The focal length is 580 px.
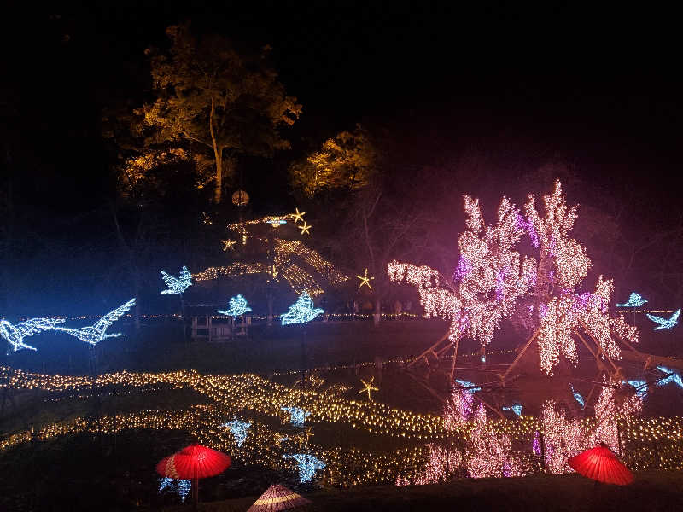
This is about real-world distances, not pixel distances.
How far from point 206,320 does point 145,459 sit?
11.9 metres

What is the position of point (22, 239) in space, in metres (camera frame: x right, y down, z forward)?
(-11.10, -0.58, 20.09)

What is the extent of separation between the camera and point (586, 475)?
25.0 feet

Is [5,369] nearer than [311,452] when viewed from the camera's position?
No

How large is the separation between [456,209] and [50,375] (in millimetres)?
19820

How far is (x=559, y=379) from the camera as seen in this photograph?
19.1m

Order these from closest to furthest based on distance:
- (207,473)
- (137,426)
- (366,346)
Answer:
(207,473), (137,426), (366,346)

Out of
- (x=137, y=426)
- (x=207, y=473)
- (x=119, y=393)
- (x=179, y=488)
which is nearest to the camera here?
(x=207, y=473)

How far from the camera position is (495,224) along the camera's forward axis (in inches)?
1066

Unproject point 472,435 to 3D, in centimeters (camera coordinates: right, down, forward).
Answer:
(292, 400, 1285)

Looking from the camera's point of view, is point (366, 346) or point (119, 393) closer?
point (119, 393)

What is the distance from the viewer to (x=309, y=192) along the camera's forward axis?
107 feet

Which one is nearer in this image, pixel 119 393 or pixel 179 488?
pixel 179 488

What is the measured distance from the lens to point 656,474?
9.61 m

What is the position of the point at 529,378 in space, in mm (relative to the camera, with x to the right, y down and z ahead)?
(6275, 4083, 19234)

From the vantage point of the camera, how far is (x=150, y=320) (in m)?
23.4

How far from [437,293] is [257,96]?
1648cm

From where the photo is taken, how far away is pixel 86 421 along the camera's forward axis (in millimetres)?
14273

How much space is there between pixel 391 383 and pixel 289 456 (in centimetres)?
790

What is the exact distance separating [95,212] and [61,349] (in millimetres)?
5550

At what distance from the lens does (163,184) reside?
26.0 m

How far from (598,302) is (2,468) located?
626 inches

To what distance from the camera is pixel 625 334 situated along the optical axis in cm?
2702
